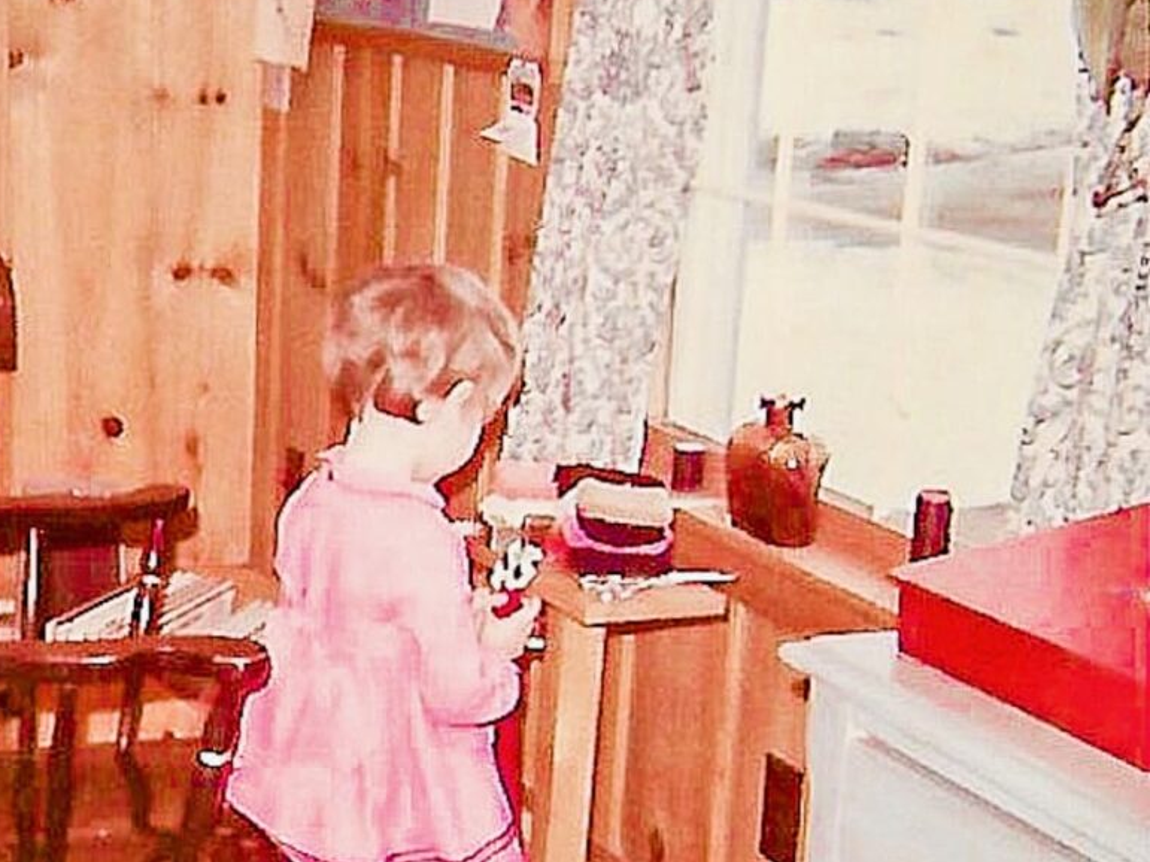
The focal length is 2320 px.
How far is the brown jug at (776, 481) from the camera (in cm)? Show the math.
Edge pixels: (776, 397), (776, 547)
Actual size ≈ 17.7 cm
Apparent size = 547 - 397 = 150 px
Distance = focal length · actual size / apparent size = 2320 · 17.7 / 150 = 273.8 cm
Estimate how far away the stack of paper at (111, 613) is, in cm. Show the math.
Edge pixels: (51, 619), (269, 612)
Actual size ≈ 37.3 cm
Apparent size = √((269 - 51)² + (619 - 612)²) = 218 px
Distance = focal length · actual size / apparent size = 2320 · 37.3 / 218 = 397.0 cm
